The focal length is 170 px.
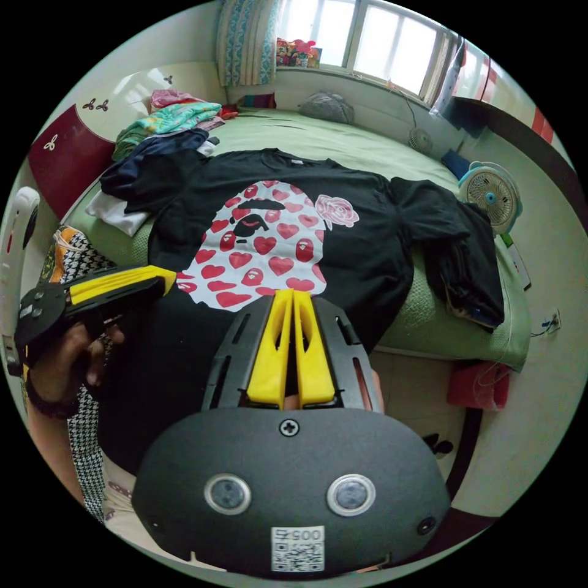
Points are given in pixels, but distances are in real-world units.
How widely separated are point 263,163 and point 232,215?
0.745 feet

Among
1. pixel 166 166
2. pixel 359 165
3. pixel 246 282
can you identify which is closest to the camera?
pixel 246 282

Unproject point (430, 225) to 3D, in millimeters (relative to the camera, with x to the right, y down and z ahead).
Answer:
(261, -141, 252)

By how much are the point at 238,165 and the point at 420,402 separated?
1.156 m

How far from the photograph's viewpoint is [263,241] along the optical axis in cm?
27.6

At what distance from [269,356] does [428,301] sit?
12.43 inches

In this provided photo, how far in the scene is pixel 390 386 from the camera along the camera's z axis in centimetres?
62.4

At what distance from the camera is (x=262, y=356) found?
0.073 meters

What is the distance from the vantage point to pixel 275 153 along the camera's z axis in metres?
0.403

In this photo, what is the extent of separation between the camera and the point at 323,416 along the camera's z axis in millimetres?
48

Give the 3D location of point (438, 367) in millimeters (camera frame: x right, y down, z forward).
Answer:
(751, 364, 666)

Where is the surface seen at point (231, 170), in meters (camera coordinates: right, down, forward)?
(-0.167, -0.329, 0.352)

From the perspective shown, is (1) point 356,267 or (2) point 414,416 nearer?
(1) point 356,267

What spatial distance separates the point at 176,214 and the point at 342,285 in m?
0.371

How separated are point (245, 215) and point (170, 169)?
0.285 m

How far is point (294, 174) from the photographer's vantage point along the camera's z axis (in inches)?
14.11

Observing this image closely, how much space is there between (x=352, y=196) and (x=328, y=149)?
313 mm

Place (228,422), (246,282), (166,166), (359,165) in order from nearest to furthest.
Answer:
(228,422) → (246,282) → (166,166) → (359,165)

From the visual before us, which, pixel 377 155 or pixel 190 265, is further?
pixel 377 155

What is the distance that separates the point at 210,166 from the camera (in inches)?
13.88

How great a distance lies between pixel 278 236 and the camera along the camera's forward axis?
0.279 m

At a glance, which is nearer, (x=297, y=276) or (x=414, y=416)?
(x=297, y=276)

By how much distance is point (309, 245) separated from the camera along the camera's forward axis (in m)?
0.273
